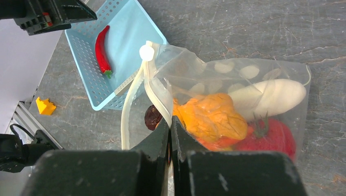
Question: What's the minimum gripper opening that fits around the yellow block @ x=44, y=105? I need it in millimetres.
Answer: 61

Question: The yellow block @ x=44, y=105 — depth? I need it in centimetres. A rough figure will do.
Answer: 56

